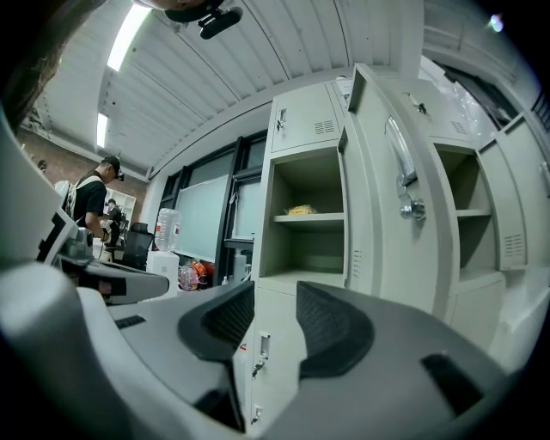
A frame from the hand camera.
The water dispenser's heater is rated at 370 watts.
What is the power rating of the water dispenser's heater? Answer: 370 watts
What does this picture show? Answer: A wide-angle view from a robot's gripper shows pale metal lockers, one of them open with a small yellow item on its shelf.
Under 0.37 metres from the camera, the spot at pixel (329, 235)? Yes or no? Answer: No
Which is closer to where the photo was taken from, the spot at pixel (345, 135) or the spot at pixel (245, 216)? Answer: spot at pixel (345, 135)
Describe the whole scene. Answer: The gripper's jaws point towards a row of pale metal lockers, some with open doors, and a small yellow item sits on a shelf in one of them. On the left, a person in a dark cap and dark top stands near a water dispenser with a large clear bottle on top. Dark-framed windows are behind, and long lights hang from a white ridged ceiling.
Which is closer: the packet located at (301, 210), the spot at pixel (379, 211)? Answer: spot at pixel (379, 211)
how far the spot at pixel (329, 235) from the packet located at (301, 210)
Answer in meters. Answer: 0.345
